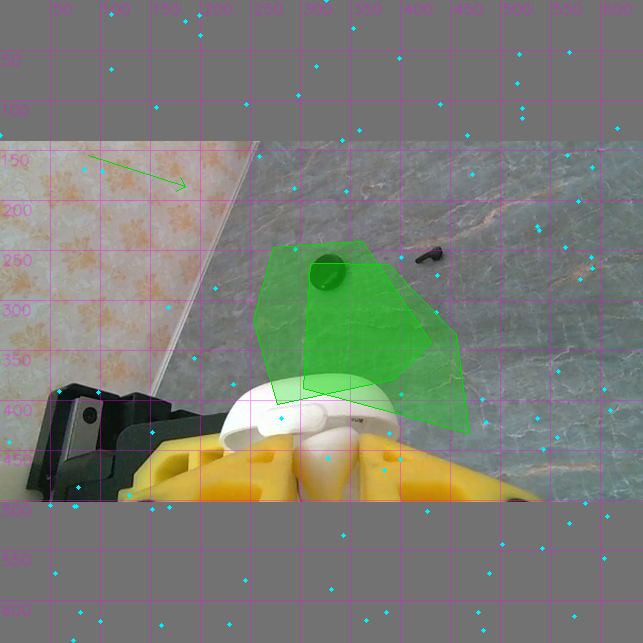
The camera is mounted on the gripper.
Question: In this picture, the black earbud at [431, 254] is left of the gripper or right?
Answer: Right.

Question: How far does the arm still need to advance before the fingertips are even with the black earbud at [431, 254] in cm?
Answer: 37.1 cm.

